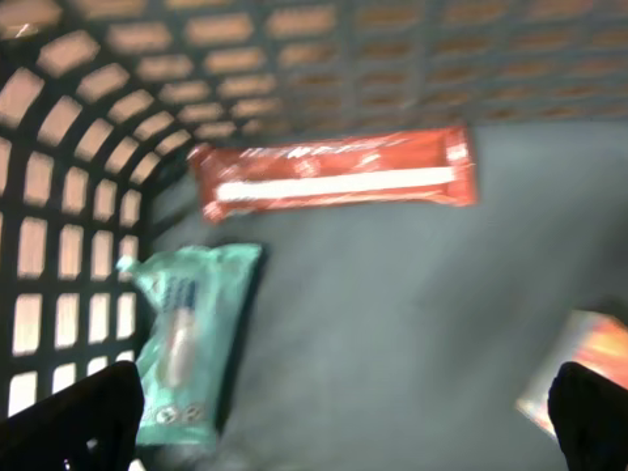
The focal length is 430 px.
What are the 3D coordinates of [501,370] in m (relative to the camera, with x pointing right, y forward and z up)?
(0.117, 0.255, -0.084)

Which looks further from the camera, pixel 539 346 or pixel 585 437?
pixel 539 346

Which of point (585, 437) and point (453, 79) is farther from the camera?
point (453, 79)

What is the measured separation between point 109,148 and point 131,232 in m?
0.057

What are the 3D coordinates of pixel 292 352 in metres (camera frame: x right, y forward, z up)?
(-0.013, 0.274, -0.075)

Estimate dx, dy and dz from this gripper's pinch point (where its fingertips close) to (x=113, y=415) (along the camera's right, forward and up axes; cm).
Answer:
(-4.7, -0.7, -0.2)

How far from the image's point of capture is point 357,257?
0.910 ft

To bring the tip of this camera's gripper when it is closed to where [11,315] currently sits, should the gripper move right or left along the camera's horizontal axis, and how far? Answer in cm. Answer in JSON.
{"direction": "left", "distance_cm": 13.8}

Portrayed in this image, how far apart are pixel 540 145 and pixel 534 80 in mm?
65

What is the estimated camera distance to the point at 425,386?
260 millimetres

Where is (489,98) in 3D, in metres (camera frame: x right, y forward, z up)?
(0.101, 0.236, 0.078)

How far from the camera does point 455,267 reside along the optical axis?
268mm

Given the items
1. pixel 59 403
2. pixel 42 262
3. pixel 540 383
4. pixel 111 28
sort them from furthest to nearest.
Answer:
pixel 540 383
pixel 42 262
pixel 111 28
pixel 59 403

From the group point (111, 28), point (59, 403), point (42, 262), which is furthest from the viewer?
point (42, 262)

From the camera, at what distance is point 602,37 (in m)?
0.182

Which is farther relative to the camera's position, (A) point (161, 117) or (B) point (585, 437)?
(A) point (161, 117)

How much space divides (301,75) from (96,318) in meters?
0.174

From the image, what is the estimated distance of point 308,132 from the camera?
0.889 ft

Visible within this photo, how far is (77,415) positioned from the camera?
0.253 feet

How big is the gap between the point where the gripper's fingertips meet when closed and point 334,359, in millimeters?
181

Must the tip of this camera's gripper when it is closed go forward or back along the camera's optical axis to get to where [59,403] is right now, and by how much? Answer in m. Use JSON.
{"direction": "back", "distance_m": 0.020}

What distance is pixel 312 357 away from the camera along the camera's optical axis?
10.72 inches

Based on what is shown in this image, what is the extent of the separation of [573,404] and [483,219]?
0.200 m

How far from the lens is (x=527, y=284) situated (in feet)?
0.855

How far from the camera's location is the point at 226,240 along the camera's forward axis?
11.40 inches

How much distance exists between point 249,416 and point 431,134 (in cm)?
21.3

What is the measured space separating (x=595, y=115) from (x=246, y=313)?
254 mm
